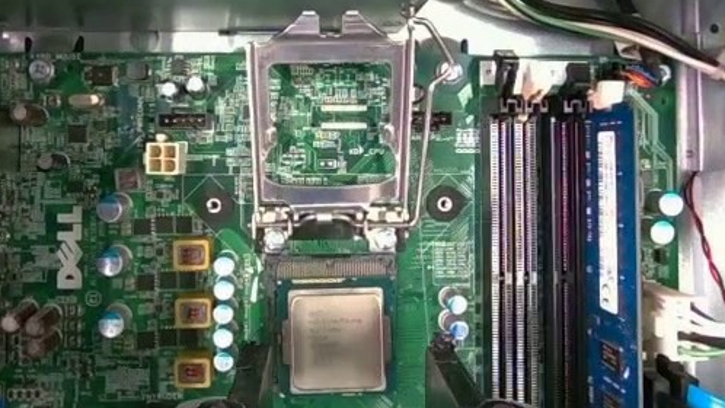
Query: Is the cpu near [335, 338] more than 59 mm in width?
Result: no
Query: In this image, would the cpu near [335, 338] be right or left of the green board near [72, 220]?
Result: right
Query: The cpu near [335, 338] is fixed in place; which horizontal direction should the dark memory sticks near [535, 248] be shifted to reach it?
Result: left
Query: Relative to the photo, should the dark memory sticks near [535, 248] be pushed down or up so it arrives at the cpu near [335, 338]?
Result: down
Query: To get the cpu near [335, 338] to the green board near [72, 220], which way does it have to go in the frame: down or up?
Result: up
